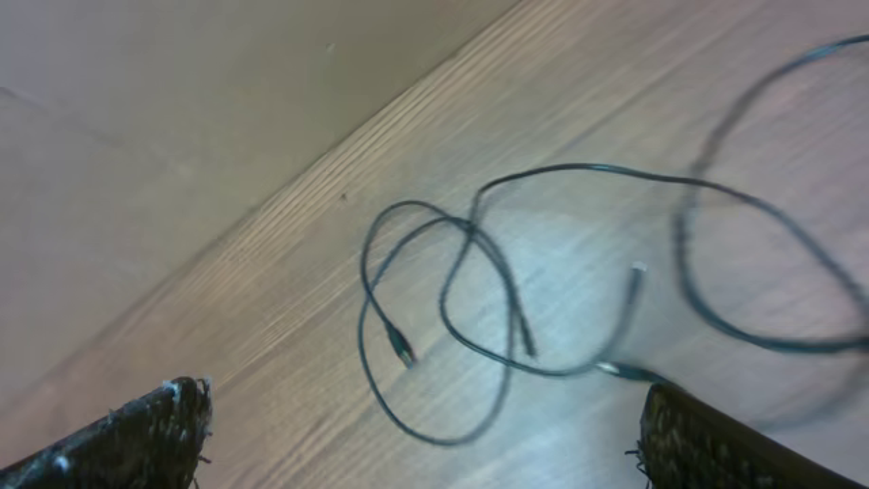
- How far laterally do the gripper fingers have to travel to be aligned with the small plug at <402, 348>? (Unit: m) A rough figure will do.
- left by 0.03 m
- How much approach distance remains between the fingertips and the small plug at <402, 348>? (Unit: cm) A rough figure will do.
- 28 cm
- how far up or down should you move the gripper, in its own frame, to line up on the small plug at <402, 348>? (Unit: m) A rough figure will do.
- down by 0.20 m
